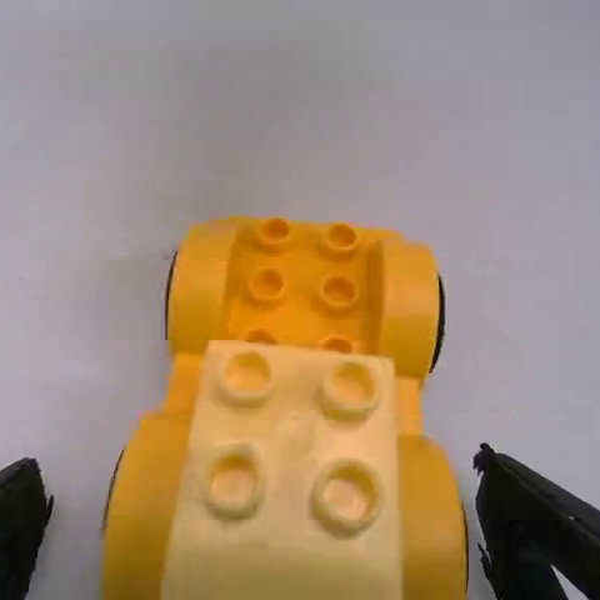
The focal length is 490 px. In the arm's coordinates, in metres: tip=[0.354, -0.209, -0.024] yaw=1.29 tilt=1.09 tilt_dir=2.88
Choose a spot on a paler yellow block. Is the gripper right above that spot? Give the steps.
Paler yellow block: at (280, 500)
Going straight down, the gripper lands at: (261, 481)
Error right in the image ≈ 0.004 m
Error up in the image ≈ -0.010 m
Image right, in the arm's axes = (cos(yaw), sin(yaw)) = (cos(1.29), sin(1.29)) = (0.277, 0.961)
Image up, in the arm's axes = (-sin(yaw), cos(yaw)) = (-0.961, 0.277)
Move = error right × image right + error up × image up = 0.004 × (0.277, 0.961) + (-0.010) × (-0.961, 0.277) = (0.011, 0.001) m
Target = tip + move = (0.354, -0.209) + (0.011, 0.001) = (0.365, -0.208) m
Length of the move = √(0.011² + 0.001²) = 0.011 m
Lined up (within 0.02 m)? 0.011 < 0.02, so yes
